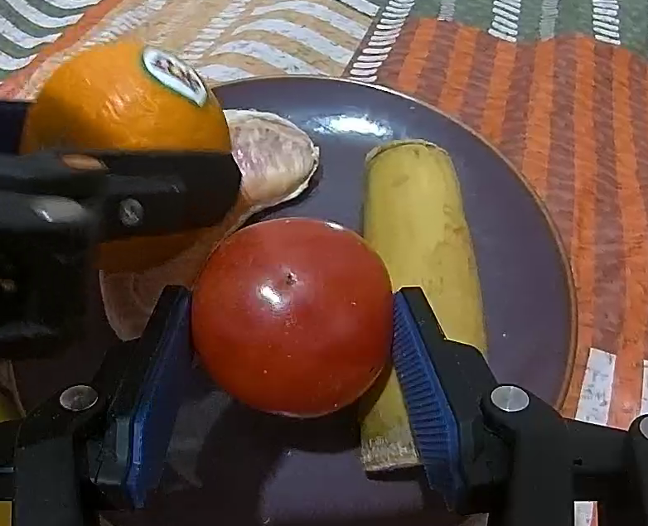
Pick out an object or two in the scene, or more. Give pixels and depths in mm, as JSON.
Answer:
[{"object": "plate", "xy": [518, 209], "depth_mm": 180}]

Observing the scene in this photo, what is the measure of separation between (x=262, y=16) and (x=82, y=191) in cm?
23.9

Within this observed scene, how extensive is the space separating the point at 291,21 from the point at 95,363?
0.687 feet

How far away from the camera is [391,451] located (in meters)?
0.12

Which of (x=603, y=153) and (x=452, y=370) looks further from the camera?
(x=603, y=153)

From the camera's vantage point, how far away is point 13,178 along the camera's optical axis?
0.06 m

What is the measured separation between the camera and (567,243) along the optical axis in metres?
0.18

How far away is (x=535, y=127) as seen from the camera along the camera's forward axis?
8.50 inches

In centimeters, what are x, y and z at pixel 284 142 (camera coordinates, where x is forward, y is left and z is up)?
(19.4, 1.5, 4.6)

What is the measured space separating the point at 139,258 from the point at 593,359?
5.87 inches

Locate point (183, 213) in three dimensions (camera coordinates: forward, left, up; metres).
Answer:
(0.103, 0.029, 0.010)

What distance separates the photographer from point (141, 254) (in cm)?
12.7

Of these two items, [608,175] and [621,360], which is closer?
[621,360]

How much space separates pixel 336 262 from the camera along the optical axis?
11.0 centimetres

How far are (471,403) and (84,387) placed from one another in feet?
0.22

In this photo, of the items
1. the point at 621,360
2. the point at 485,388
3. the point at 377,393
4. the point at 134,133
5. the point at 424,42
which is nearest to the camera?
the point at 485,388

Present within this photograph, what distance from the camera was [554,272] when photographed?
166mm

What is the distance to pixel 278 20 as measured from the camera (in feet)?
0.88
